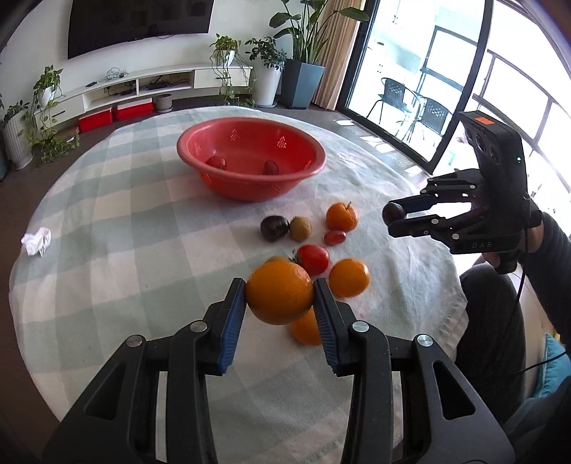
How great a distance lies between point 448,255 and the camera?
10.99 inches

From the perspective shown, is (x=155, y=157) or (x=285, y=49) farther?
(x=285, y=49)

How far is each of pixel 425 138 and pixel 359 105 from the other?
3.167ft

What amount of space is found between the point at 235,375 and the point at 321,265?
4.93 inches

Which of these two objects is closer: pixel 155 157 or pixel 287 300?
pixel 287 300

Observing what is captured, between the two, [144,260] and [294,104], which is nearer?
[144,260]

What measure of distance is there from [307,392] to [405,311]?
0.14m

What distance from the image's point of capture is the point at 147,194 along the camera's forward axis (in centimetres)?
25.3

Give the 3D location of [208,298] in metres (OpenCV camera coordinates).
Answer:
(-0.063, 0.062, 0.182)

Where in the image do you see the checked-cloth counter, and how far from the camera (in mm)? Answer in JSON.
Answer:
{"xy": [142, 221], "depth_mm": 222}

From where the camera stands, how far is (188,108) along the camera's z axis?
1.69 meters

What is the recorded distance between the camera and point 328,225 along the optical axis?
27.0 centimetres

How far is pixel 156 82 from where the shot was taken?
4.789 ft

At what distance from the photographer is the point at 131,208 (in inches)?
9.08

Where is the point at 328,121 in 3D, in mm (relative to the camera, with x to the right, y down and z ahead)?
(512, -1102, 2040)

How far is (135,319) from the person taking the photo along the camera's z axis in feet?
0.49

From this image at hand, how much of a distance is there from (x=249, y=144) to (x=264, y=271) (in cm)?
30.0

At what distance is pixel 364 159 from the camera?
448mm
